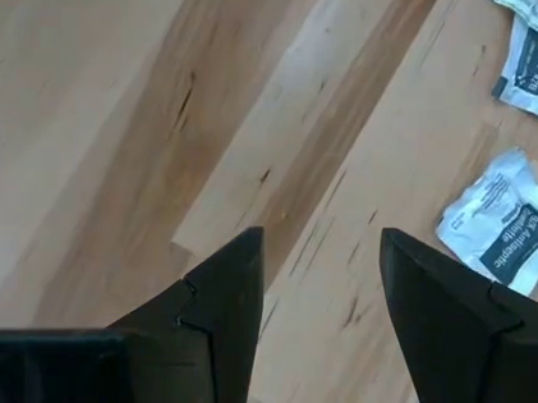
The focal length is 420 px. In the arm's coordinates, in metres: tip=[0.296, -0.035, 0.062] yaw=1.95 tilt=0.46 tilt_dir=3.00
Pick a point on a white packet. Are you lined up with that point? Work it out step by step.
White packet: at (507, 228)
Where the gripper would land: (275, 233)
Error right in the image ≈ 0.105 m
Error up in the image ≈ 0.000 m
Image right, in the arm's axes = (cos(yaw), sin(yaw)) = (cos(1.95), sin(1.95)) = (-0.370, 0.929)
Image up, in the arm's axes = (-sin(yaw), cos(yaw)) = (-0.929, -0.370)
Move = error right × image right + error up × image up = 0.105 × (-0.370, 0.929) + 0.000 × (-0.929, -0.370) = (-0.039, 0.098) m
Target = tip + move = (0.296, -0.035) + (-0.039, 0.098) = (0.257, 0.063) m
Length of the move = √((-0.039)² + 0.098²) = 0.105 m
Lined up (within 0.02 m)? 0.105 ≥ 0.02, so no
